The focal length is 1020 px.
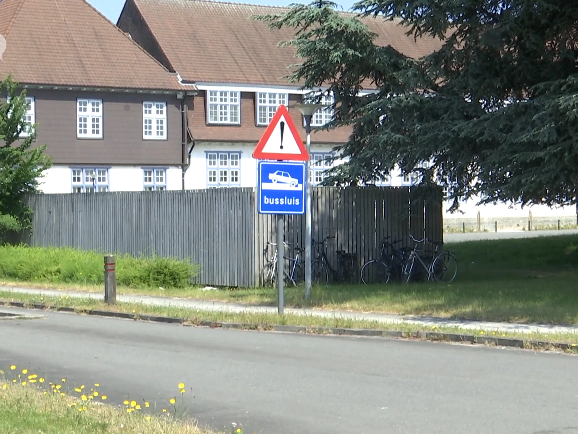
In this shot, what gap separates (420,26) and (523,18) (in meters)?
2.87

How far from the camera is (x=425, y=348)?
529 inches

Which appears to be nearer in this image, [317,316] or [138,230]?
[317,316]

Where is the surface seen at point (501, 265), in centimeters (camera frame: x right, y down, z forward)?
(607, 137, 2906)

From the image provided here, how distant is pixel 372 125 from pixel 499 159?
4509 mm

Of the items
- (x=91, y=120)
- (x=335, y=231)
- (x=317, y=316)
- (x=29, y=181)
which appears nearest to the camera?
(x=317, y=316)

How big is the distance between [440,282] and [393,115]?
4.19 meters

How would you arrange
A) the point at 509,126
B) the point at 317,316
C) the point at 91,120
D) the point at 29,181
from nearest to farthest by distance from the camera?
the point at 317,316, the point at 509,126, the point at 29,181, the point at 91,120

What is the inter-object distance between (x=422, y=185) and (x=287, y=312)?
688cm

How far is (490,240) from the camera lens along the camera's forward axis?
35.3m

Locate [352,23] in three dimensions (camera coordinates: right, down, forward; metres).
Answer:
(1.47, -4.51, 23.76)

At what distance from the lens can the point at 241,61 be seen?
50357mm

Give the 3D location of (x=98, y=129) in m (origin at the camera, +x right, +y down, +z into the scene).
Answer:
(-8.43, -3.88, 45.24)

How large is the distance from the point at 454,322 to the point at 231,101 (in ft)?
112

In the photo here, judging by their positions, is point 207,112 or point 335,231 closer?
point 335,231

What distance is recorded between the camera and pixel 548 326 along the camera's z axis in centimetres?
1515

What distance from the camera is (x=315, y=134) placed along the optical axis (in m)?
51.6

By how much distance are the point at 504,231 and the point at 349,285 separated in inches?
1204

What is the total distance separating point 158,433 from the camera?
7470 mm

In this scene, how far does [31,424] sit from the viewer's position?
25.8ft

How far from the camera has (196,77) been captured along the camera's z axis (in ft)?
157

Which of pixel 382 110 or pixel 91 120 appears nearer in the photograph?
pixel 382 110

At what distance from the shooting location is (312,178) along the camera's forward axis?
51488mm
